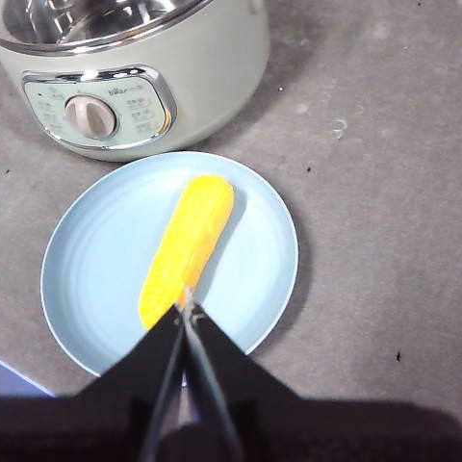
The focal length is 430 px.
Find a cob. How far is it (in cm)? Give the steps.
Location: (187, 248)
Opposite edges: (161, 242), (206, 263)
Size in the image = √((206 - 161)² + (263 - 242)²) = 50 px
Real size ≈ 3.8 cm
Distance = focal length × real size / size in the image = 430 × 3.8 / 50 = 32.7 cm
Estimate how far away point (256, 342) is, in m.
0.289
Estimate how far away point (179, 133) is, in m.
0.367
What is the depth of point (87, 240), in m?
0.372
